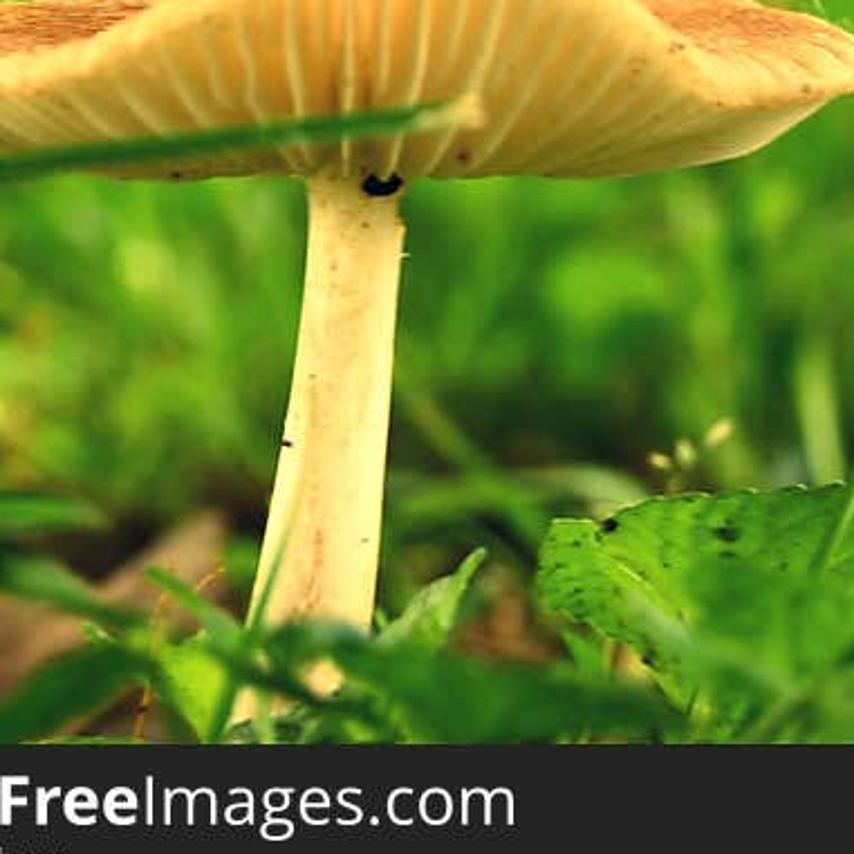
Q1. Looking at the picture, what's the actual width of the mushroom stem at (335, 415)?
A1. The mushroom stem at (335, 415) has a width of 6 mm.

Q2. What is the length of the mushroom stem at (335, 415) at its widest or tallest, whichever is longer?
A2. In real life, the mushroom stem at (335, 415) is about 28 mm long.

